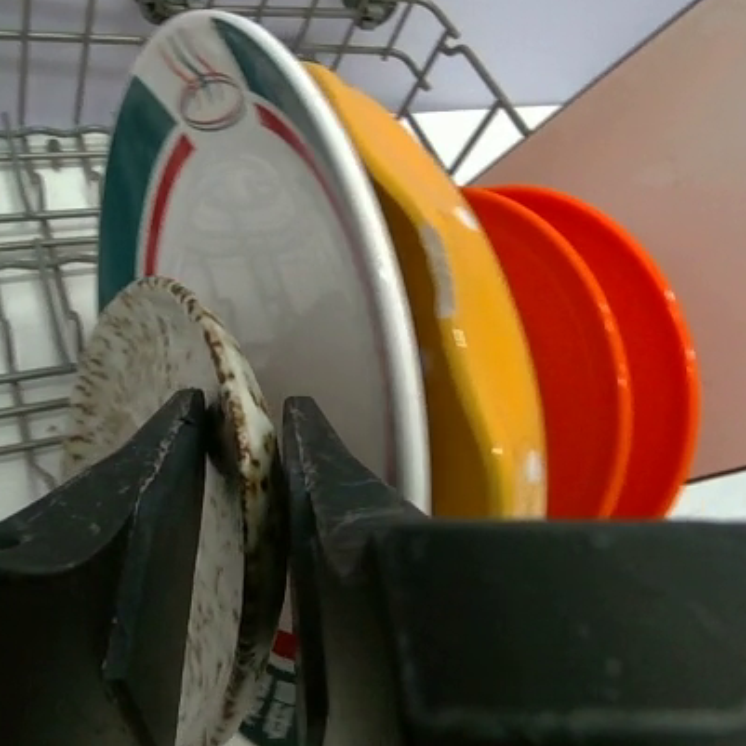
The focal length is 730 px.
> Which object is more distant from the gripper's fingertips, the white green-rimmed plate seen at column 237, row 186 or the yellow plate seen at column 477, row 363? Format: JSON
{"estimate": "white green-rimmed plate"}
> In terms of the image's left and right, which way does the pale speckled plate seen at column 159, row 345 go to reach the yellow plate seen at column 477, row 363? Format: JSON
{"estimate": "right"}
> To put the white green-rimmed plate seen at column 237, row 186 at the pale speckled plate seen at column 159, row 345, which way in the frame must it move? Answer with up or down. Format: JSON
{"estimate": "down"}
